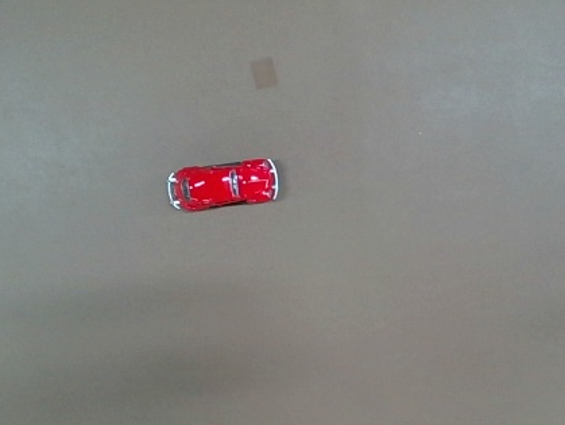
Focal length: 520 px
the depth at the spot at (73, 379) (millimeters)?

611 mm

What's the camera depth reading for the spot at (372, 78) (millimeters)?

552 mm

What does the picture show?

A shiny red toy car with whitish bumpers sits on a plain grayish-brown surface, with a small tan square nearby.

From where this photo was taken, how far away is the spot at (414, 348) (millimeters)?

575 mm

distance camera the toy seen at (224, 185)
Use millimeters.

554 mm

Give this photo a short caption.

Red toy car from above

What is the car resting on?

A plain grayish-brown surface

